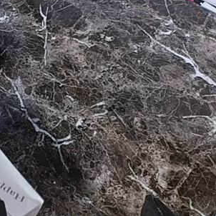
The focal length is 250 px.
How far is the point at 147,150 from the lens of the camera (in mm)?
351

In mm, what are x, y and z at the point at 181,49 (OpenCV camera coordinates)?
(129, -98, 406)

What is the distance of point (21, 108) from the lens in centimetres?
40.4

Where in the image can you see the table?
[136, 58]

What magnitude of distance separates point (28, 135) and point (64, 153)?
69mm

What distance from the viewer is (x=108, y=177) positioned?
0.343 m

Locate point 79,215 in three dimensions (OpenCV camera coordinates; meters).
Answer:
(-0.037, 0.153, 0.327)

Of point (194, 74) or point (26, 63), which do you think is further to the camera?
point (26, 63)

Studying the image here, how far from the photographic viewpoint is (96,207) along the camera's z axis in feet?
1.077

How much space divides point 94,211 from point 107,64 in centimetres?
23.8

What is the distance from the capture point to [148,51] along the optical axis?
16.27 inches

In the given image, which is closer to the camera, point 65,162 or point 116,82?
point 65,162

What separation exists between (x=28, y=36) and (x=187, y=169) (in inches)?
15.04

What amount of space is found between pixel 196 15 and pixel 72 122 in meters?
0.306

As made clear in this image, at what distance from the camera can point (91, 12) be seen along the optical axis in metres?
0.466

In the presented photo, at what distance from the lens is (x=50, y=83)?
0.415m

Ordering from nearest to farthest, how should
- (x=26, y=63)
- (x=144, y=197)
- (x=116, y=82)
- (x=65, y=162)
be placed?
(x=144, y=197)
(x=65, y=162)
(x=116, y=82)
(x=26, y=63)

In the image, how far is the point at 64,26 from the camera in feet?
1.514
